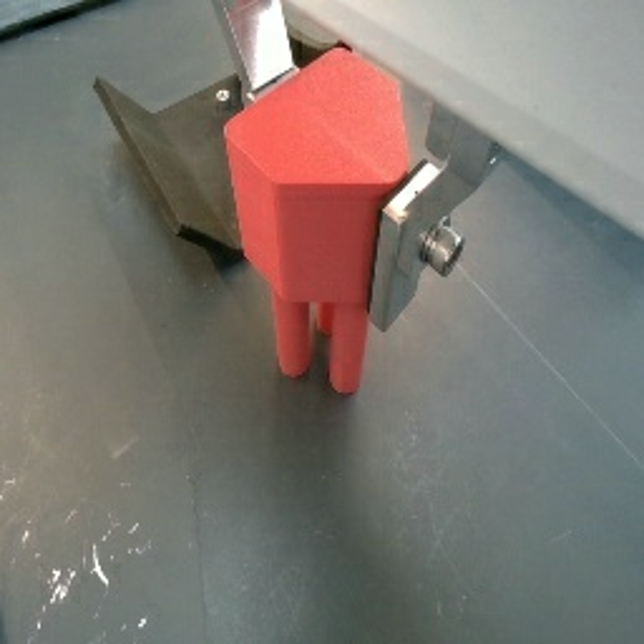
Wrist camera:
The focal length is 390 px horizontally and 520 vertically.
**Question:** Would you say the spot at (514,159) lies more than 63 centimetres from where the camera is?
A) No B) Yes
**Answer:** A

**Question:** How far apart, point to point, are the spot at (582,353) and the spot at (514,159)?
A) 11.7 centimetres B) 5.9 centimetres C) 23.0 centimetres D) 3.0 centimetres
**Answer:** A

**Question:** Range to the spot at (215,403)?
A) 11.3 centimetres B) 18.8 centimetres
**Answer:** B

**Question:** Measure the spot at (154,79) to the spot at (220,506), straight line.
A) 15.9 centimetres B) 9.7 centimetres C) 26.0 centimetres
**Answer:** C

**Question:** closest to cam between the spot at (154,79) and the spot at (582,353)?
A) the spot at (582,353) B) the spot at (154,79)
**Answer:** A

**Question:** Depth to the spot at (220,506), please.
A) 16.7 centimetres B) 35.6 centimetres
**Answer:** A

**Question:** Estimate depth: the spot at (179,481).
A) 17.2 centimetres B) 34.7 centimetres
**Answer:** A

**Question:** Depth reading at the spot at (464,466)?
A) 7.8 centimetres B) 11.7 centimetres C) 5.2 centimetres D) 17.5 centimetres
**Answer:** D

